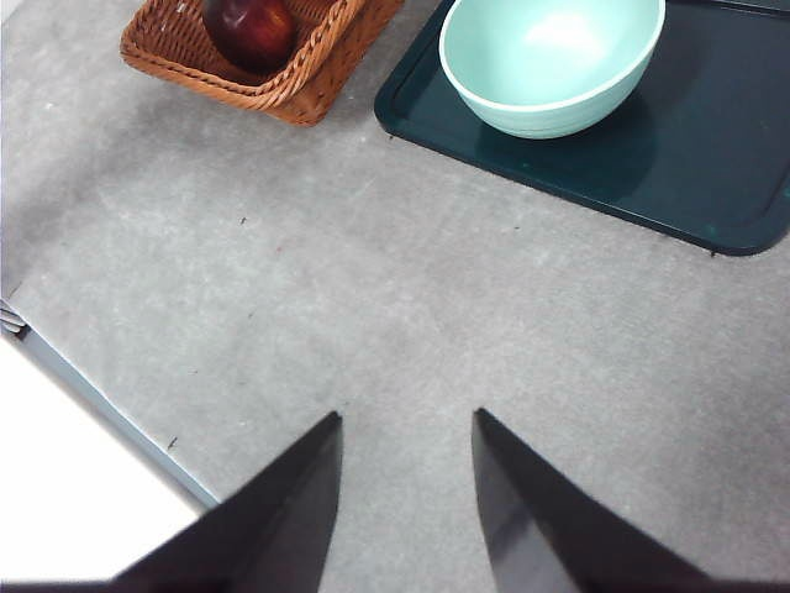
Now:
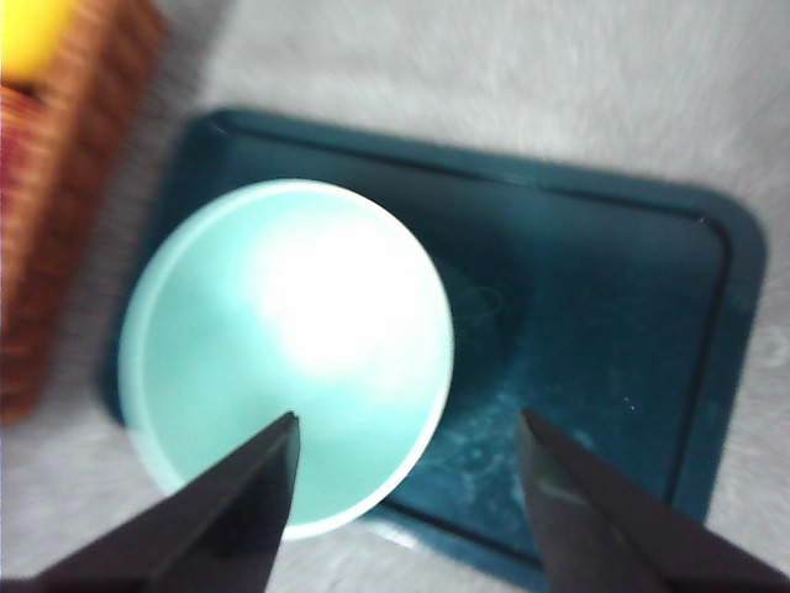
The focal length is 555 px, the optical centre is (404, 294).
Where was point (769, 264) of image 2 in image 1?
out of view
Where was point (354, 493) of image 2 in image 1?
[575, 103]
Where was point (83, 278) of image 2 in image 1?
[374, 51]
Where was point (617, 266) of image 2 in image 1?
[769, 49]
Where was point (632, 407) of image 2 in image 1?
[766, 126]
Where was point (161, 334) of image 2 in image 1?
[457, 30]
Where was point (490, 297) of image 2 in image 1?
[673, 63]
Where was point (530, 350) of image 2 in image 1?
[696, 93]
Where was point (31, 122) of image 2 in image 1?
out of view
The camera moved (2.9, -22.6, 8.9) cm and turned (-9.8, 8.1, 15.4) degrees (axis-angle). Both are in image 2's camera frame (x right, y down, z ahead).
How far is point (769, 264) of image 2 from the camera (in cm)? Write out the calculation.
Match in image 1: out of view, so can't triangulate
Estimated depth ~ 20.8 cm
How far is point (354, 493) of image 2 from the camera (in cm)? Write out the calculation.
Match in image 1: (575, 103)
Lens distortion: small
Without the rotation = (575, 103) rotated by (9.8, -8.1, -15.4) degrees = (431, -34)
Parallax in y = -34 - 493 = -527 px
Pixels from centre = -34 - 294 = -328 px
Depth = (focal length * move down - pixels from centre * move ahead) / parallax = (555 * (-22.6) - (-328) * 8.9) / (-527) = (-12543 - (-2919.2)) / (-527) = -9623.8 / (-527) = 18.3 cm
